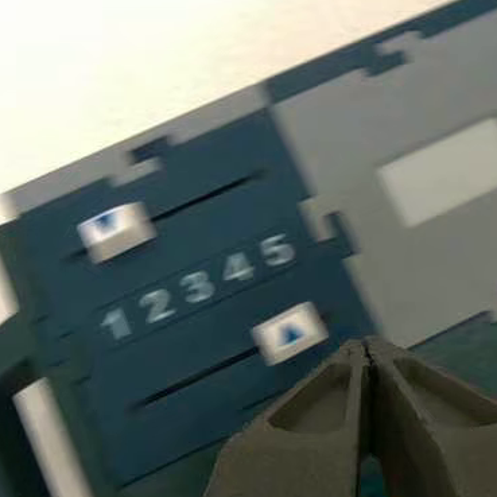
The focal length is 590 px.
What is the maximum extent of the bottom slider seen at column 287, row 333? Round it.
I make the bottom slider seen at column 287, row 333 about 2 centimeters.
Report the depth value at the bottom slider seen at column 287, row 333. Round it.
That's 19 centimeters.
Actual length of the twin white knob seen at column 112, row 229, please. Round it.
Best guess, 2 centimeters.
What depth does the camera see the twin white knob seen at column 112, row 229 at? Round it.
The camera is 19 centimeters from the twin white knob seen at column 112, row 229.
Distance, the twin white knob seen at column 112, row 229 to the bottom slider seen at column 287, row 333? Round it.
Approximately 7 centimeters.
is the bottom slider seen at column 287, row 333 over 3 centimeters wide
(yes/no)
no
